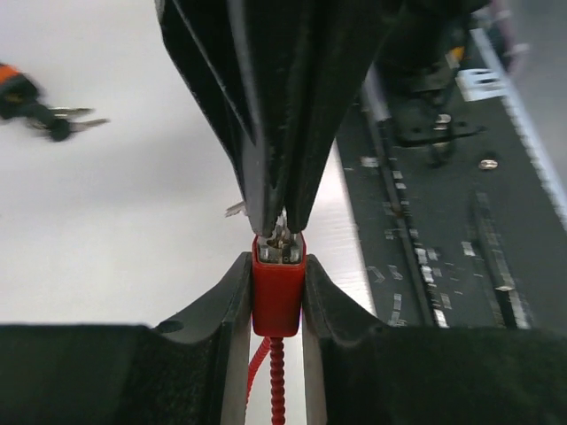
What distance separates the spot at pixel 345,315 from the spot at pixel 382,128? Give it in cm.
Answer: approximately 25.7 centimeters
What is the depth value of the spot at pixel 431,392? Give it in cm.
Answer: approximately 3.0 centimeters
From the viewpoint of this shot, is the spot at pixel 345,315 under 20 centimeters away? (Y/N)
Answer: Y
